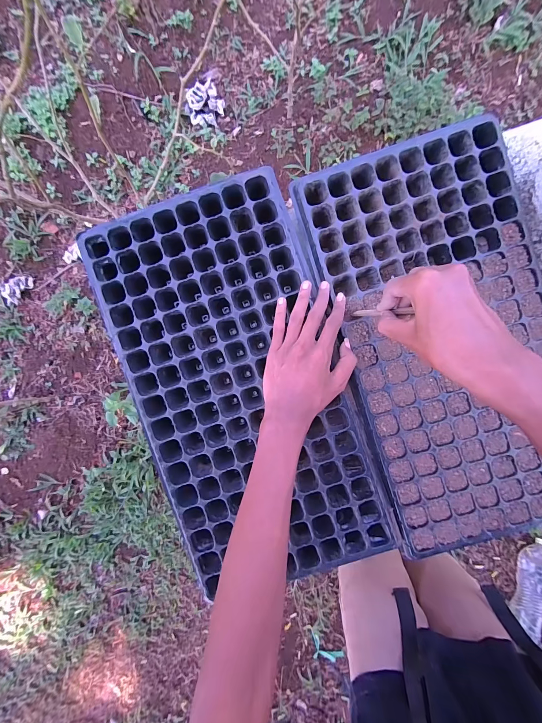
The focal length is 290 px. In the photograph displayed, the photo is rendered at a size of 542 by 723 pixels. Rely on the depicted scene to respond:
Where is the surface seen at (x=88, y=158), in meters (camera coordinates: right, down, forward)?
(-0.739, -0.823, 1.189)

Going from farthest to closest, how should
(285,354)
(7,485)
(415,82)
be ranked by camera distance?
(7,485), (415,82), (285,354)

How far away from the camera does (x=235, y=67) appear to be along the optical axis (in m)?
1.188

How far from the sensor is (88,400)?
1140 millimetres

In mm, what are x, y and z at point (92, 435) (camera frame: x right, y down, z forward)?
(-718, 296, 1176)

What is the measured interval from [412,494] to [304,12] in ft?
5.657

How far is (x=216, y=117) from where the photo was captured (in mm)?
1167

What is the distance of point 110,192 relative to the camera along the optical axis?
3.999 feet

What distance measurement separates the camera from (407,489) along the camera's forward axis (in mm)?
384

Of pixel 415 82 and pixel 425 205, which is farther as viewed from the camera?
pixel 415 82

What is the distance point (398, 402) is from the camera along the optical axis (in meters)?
0.383

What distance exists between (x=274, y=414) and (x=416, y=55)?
4.761 feet

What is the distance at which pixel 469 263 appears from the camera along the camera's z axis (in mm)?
378

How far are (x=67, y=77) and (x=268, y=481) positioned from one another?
5.588 ft

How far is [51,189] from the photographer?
1.180m

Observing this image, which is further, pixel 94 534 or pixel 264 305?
pixel 94 534

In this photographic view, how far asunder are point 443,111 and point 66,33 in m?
1.497

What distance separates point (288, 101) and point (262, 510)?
128.2cm

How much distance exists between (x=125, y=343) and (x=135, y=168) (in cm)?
117.9

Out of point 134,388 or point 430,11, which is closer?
point 134,388

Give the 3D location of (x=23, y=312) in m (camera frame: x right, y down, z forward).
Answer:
(-1.055, -0.210, 1.251)

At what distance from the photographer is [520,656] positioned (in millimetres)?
387

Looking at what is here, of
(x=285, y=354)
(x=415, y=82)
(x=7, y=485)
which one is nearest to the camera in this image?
(x=285, y=354)
